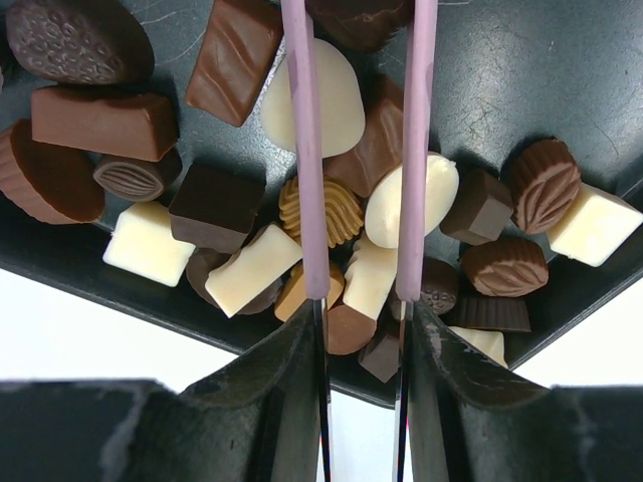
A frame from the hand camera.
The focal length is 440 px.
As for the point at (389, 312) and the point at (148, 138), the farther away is the point at (389, 312).
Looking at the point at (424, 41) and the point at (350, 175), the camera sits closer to the point at (424, 41).
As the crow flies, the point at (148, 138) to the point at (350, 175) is 2.5 in.
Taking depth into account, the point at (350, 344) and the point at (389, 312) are 1.0 in apart.
